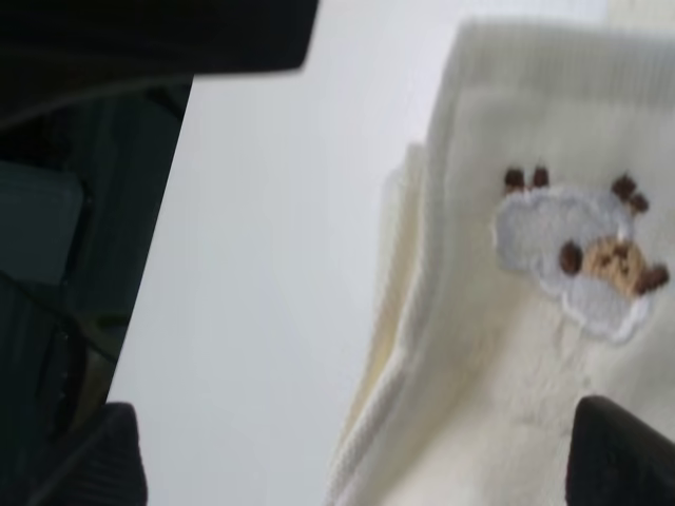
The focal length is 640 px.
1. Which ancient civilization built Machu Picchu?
The Inca
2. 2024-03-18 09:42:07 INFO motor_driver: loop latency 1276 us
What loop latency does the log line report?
The log line reports a loop latency of 1276 us.
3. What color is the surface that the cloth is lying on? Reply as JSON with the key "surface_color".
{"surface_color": "white"}
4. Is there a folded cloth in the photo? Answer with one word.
Yes
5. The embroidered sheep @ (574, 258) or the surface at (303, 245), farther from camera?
The surface at (303, 245) is deeper.
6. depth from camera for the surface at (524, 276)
Roughly 14.9 cm.
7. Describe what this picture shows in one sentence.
A folded cream cloth with an embroidered sheep lies on a white surface, with dark gripper parts visible at the edges of the view.
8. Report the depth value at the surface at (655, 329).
About 12.7 cm.
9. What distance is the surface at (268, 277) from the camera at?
Looks like 32.1 cm.
